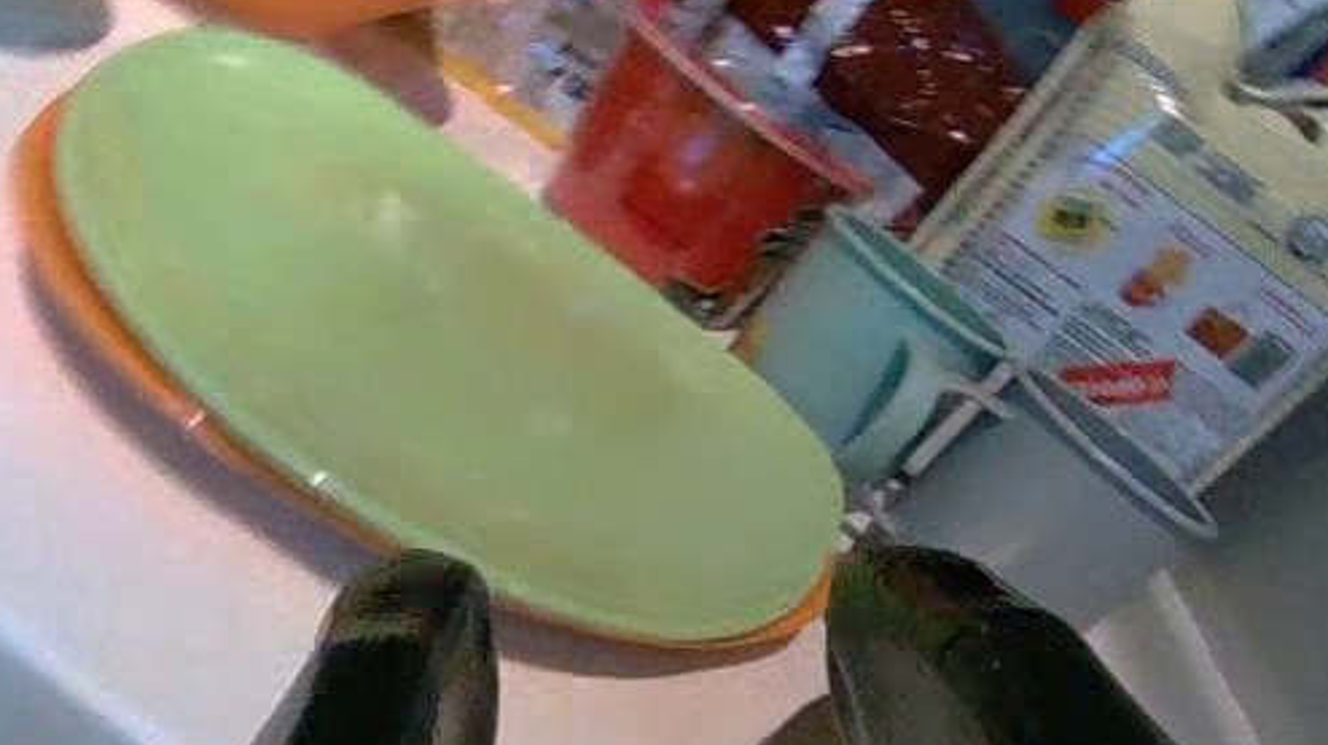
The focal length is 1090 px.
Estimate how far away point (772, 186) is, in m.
0.418
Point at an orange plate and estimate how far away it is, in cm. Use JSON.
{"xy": [73, 291], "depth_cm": 18.8}
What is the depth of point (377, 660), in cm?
7.8
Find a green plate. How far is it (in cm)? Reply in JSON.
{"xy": [407, 334], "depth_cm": 27.6}
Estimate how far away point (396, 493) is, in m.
0.212
